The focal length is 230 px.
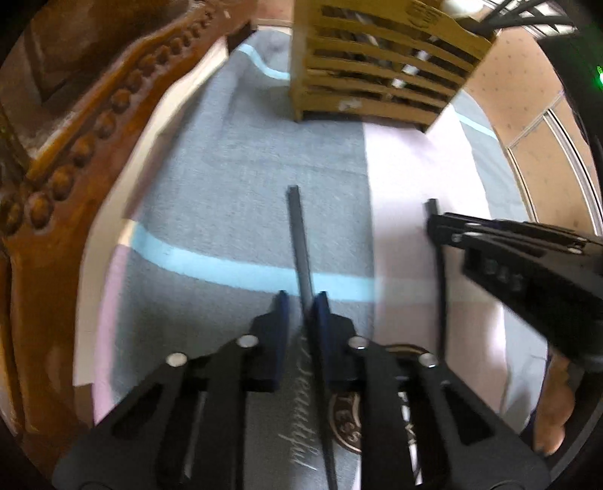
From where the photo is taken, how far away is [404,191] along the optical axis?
162mm

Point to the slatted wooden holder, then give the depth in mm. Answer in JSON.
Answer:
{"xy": [377, 75], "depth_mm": 142}

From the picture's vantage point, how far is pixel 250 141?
156 mm

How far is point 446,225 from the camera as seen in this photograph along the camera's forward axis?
0.14 metres

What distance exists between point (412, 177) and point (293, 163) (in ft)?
0.32

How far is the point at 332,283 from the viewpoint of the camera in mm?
133

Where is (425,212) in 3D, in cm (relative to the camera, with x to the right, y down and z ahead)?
(9.4, -2.2, 15.9)

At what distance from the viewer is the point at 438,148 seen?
188mm

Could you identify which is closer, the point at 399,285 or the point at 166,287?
the point at 166,287

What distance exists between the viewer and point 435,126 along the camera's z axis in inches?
7.84

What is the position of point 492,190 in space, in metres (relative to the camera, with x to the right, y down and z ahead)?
(0.204, -0.054, 0.183)

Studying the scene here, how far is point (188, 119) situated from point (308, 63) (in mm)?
98

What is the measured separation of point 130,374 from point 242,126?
0.19 meters

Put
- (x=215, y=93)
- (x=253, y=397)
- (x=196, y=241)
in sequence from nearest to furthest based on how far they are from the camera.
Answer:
1. (x=253, y=397)
2. (x=196, y=241)
3. (x=215, y=93)

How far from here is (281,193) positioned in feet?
0.48

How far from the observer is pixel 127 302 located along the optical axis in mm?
109

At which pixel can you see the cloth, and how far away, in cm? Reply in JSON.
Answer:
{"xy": [226, 181], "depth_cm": 14.3}

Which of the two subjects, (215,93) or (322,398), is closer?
(322,398)

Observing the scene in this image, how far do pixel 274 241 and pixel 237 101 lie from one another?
12.6 centimetres
